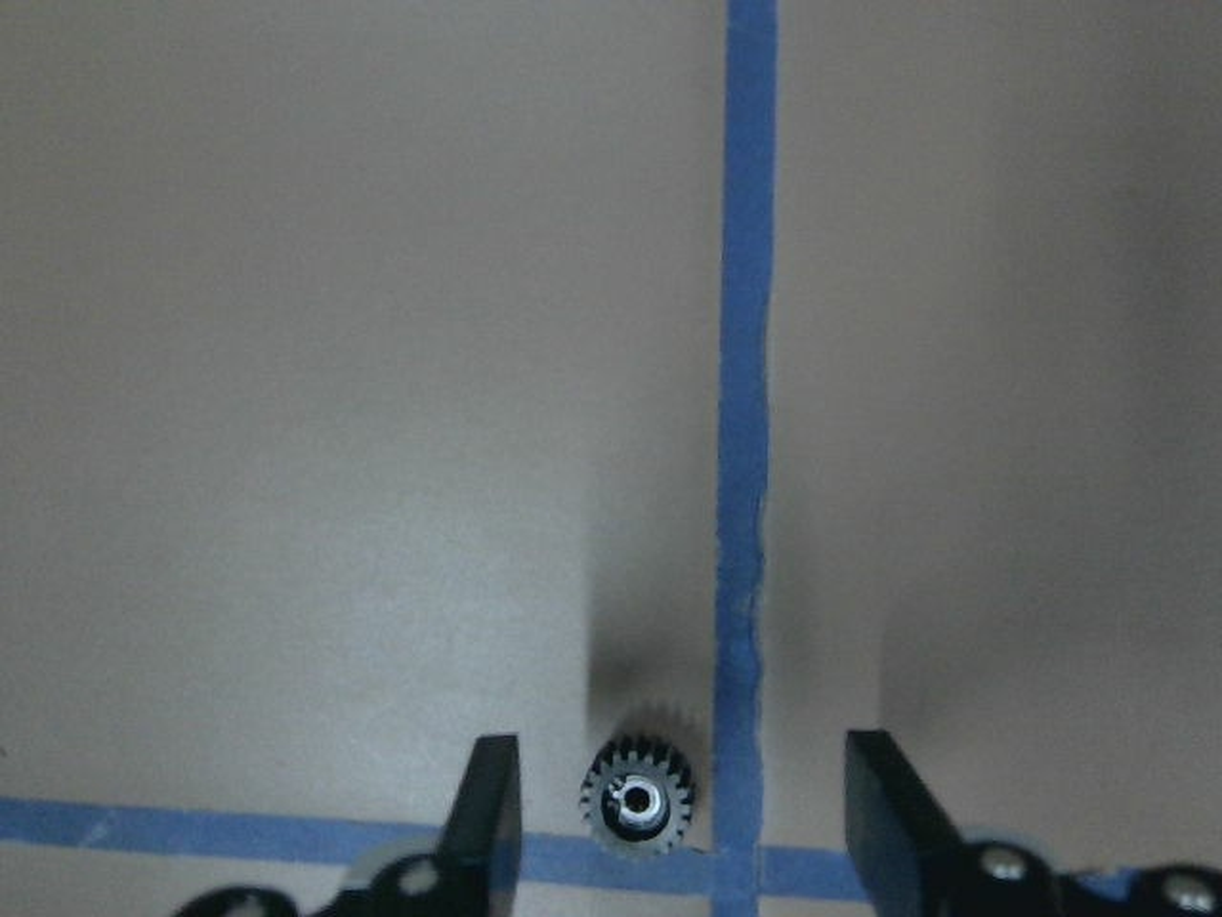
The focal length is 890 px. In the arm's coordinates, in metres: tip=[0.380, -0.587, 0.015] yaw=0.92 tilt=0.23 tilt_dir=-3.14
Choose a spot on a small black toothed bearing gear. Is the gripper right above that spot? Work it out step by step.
Small black toothed bearing gear: at (638, 793)
Going straight down, the gripper lands at: (685, 758)
Gap right in the image ≈ -0.010 m
Gap up in the image ≈ -0.007 m
Image right, in the arm's axes = (cos(yaw), sin(yaw)) = (cos(0.92), sin(0.92)) = (0.606, 0.796)
Image up, in the arm's axes = (-sin(yaw), cos(yaw)) = (-0.796, 0.606)
Move = gap right × image right + gap up × image up = -0.010 × (0.606, 0.796) + (-0.007) × (-0.796, 0.606) = (0.000, -0.012) m
Target = tip + move = (0.380, -0.587) + (0.000, -0.012) = (0.380, -0.599) m
Distance to move = √(0.000² + (-0.012)²) = 0.012 m
Lined up (within 0.02 m)? 0.012 < 0.02, so yes
